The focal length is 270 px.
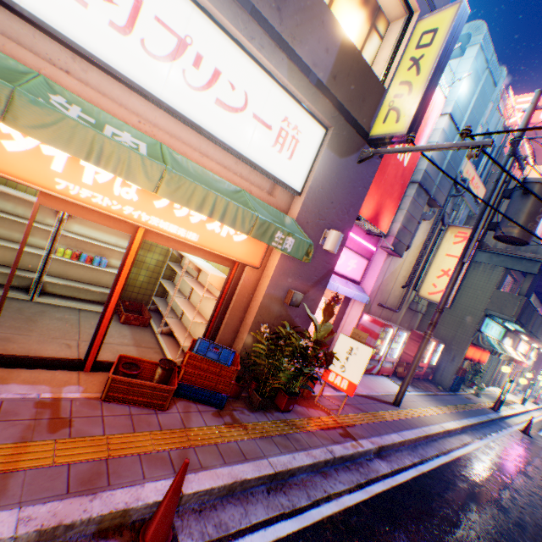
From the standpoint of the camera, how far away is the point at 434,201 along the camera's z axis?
10.3 metres

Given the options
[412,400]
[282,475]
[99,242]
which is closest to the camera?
[282,475]

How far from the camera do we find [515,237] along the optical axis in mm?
6977

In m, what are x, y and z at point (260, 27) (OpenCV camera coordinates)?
(-0.15, -3.46, 3.85)

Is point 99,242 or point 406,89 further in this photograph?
point 99,242

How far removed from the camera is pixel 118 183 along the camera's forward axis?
11.9 feet

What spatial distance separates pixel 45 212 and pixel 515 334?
24116 millimetres

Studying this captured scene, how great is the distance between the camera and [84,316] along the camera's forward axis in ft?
19.1

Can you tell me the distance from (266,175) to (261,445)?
14.4 ft

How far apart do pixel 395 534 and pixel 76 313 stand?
22.5 ft

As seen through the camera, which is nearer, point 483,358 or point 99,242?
point 99,242

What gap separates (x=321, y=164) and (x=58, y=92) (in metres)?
3.92

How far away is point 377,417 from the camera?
683cm

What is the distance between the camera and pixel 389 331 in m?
10.4

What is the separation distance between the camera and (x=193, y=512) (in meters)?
2.99

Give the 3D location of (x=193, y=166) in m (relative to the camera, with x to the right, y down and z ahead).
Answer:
(-1.10, -1.49, 3.86)

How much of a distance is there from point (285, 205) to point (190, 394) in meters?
3.78

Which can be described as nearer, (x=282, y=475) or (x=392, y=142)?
(x=282, y=475)

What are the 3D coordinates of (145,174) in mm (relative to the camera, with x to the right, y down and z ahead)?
(-1353, -1043, 2916)

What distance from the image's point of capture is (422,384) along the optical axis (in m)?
12.3

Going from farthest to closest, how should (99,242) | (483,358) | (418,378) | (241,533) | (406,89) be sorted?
(483,358) → (418,378) → (99,242) → (406,89) → (241,533)

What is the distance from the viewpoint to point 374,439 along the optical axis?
18.8ft

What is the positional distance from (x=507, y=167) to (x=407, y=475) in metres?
8.34
